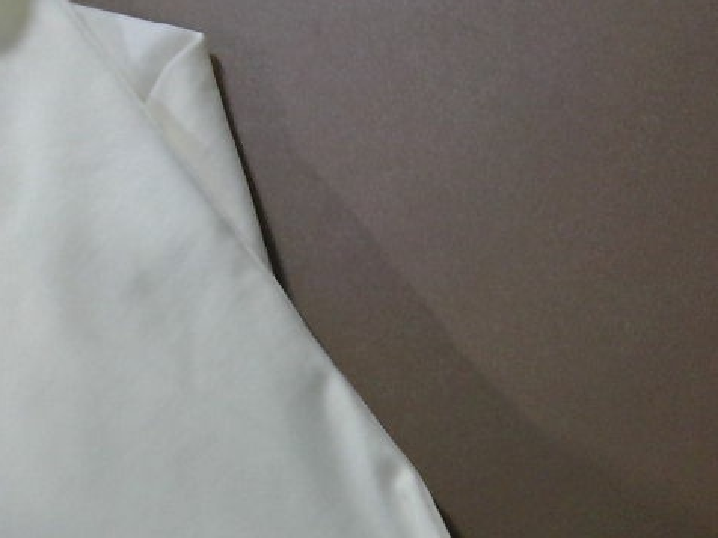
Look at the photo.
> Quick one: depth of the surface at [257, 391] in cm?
19 cm.
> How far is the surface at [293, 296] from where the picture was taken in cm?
19 cm.
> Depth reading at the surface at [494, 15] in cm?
19 cm.
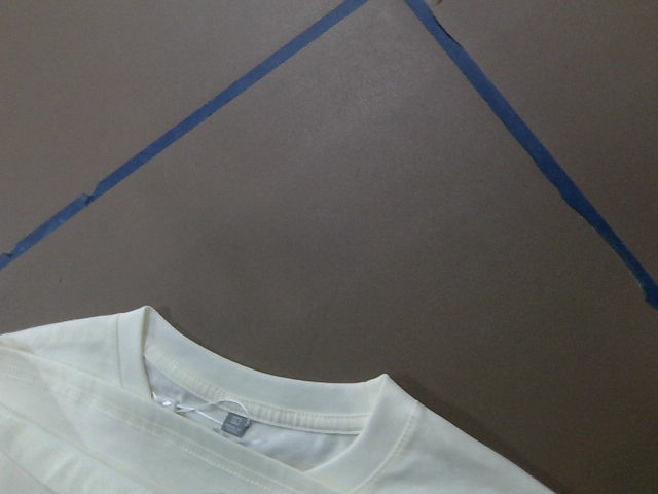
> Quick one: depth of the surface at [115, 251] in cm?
33 cm.
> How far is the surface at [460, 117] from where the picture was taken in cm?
29 cm.
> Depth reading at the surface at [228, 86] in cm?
34 cm.
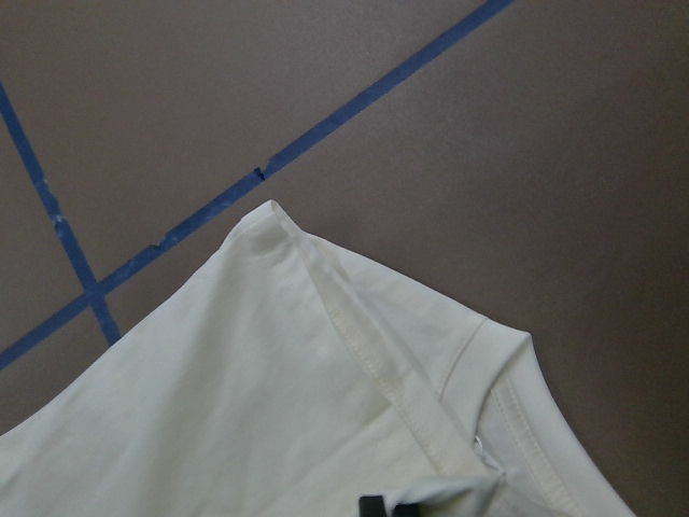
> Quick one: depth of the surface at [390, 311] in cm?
26 cm.
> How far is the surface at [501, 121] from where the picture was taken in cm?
28 cm.
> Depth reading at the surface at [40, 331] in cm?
31 cm.
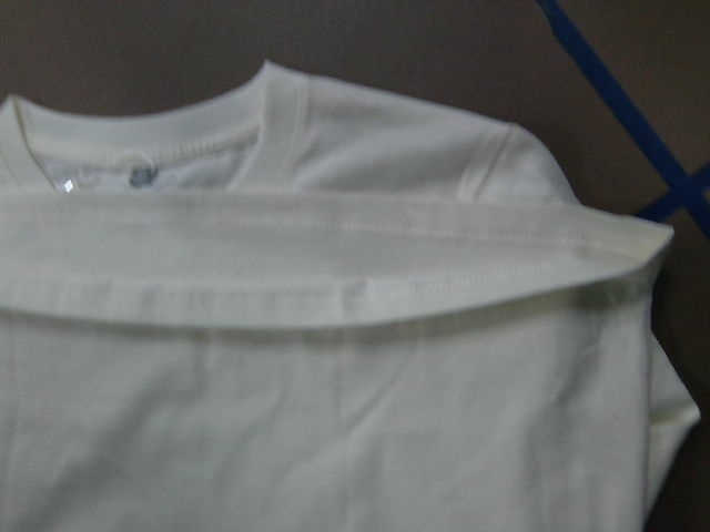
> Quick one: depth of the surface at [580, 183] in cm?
26 cm.
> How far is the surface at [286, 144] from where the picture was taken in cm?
28 cm.
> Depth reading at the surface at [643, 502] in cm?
24 cm.
